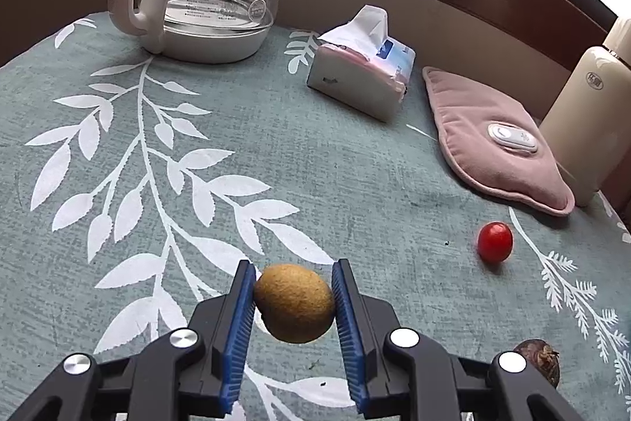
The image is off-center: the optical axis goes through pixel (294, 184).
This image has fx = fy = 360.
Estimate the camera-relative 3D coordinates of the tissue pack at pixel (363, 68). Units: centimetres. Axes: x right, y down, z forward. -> (6.5, -10.3, 32.1)
